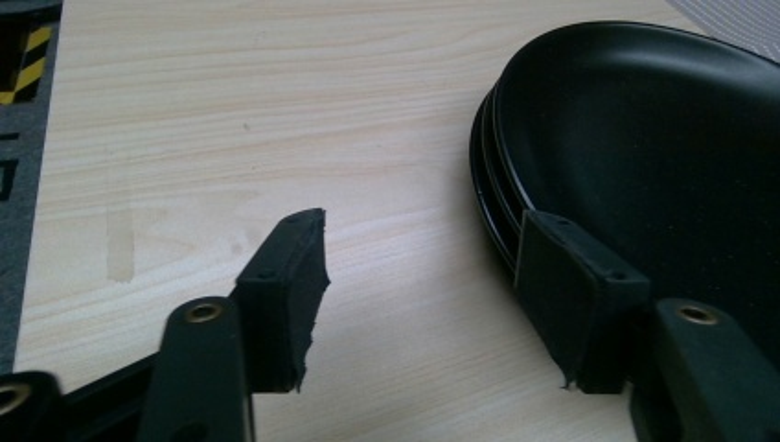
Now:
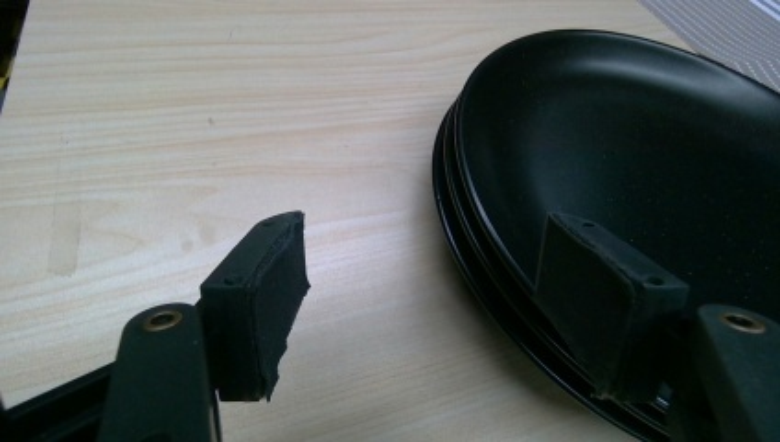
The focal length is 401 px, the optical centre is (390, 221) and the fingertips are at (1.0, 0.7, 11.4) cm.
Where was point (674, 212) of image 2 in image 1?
[706, 199]
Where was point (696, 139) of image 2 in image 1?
[722, 125]
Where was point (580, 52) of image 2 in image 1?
[605, 44]
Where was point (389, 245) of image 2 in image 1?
[430, 241]
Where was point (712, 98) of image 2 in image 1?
[738, 84]
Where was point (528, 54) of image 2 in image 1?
[555, 47]
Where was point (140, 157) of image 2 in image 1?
[182, 164]
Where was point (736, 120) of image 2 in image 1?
[763, 105]
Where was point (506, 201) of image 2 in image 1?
[547, 193]
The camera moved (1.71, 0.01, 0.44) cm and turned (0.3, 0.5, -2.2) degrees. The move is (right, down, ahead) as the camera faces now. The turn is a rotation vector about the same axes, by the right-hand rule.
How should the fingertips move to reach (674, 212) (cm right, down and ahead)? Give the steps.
Same point in image 1: (706, 199)
Lens distortion: small
Without the rotation = (706, 199) rotated by (-0.3, -0.5, 2.2) degrees = (701, 213)
Disparity in x = 701 - 674 = 27 px
Pixels from centre = 701 - 390 = 311 px
Depth = (focal length × move right - pixels from centre × move ahead) / disparity = (401 × 1.71 - 311 × 0.44) / 27 = (685.71 - 136.84) / 27 = 548.87 / 27 = 20.3 cm
Right of the camera ≈ 14.6 cm
Down from the camera ≈ -0.4 cm
From the fingertips = (right, down, depth) - fingertips = (14.6, -0.4, 20.3) - (1.0, 0.7, 11.4) = (13.6, -1.1, 8.9) cm
Between the fingers? no
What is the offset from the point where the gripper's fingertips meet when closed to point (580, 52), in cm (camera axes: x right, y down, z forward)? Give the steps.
Same point in image 1: (605, 44)
Lens distortion: small
Without the rotation = (605, 44) rotated by (-0.3, -0.5, 2.2) degrees = (607, 56)
Disparity in x = 607 - 580 = 27 px
Pixels from centre = 607 - 390 = 217 px
Depth = (focal length × move right - pixels from centre × move ahead) / disparity = (401 × 1.71 - 217 × 0.44) / 27 = (685.71 - 95.48) / 27 = 590.23 / 27 = 21.9 cm
Right of the camera = (x - centre x) × depth / focal length = (580 - 390) × 21.9 / 401 = 10.4 cm
Down from the camera = (y - centre y) × depth / focal length = (52 - 221) × 21.9 / 401 = -9.2 cm
From the fingertips = (right, down, depth) - fingertips = (10.4, -9.2, 21.9) - (1.0, 0.7, 11.4) = (9.4, -9.9, 10.5) cm
Between the fingers? no
